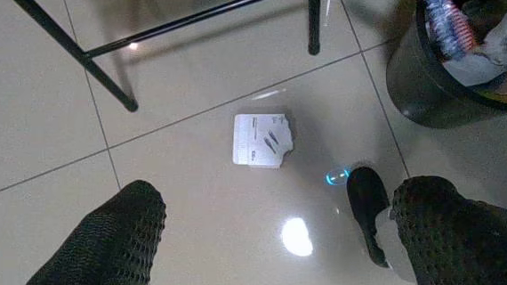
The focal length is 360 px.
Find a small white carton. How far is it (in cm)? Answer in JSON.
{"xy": [261, 140], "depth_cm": 68.5}
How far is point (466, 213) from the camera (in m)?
0.073
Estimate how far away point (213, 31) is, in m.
0.724
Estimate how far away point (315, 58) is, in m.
0.694
